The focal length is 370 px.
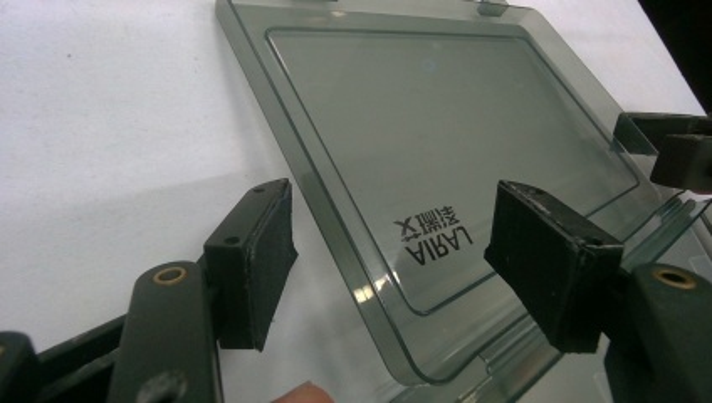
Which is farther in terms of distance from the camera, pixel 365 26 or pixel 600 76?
pixel 600 76

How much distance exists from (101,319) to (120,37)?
3.12 inches

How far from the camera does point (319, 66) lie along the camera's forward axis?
0.136m

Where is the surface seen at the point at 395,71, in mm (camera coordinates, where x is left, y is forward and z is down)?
(-17, 154, -55)

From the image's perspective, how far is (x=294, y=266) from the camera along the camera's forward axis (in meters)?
0.108

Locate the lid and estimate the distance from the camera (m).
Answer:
(437, 151), 0.147 m

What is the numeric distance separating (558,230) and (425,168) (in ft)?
0.245

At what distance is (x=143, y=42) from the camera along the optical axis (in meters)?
0.109

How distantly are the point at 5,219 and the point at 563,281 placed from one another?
4.56 inches

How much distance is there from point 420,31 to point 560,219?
13.6 cm

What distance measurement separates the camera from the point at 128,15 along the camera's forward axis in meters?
0.109

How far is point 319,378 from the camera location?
0.101 meters

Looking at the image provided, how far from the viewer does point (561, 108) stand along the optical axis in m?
0.219

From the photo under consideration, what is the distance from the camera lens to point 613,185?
208 millimetres

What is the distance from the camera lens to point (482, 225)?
142mm

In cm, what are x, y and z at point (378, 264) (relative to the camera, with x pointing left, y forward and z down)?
(-0.7, 10.7, 1.8)

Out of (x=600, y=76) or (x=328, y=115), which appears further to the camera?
(x=600, y=76)

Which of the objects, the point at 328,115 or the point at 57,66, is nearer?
the point at 57,66
